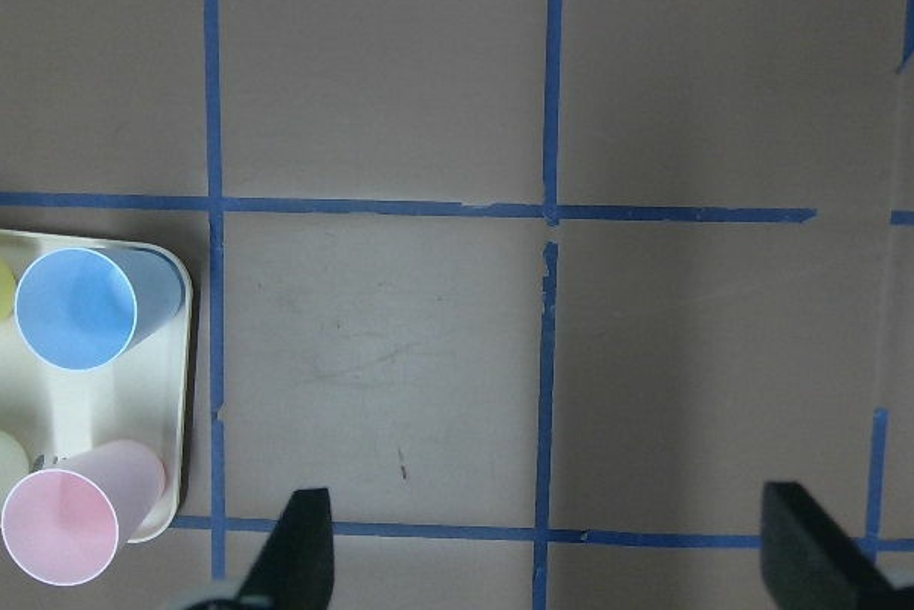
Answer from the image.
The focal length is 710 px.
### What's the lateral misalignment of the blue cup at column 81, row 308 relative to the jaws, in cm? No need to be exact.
29 to the left

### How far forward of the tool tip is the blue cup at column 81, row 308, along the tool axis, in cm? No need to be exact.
32

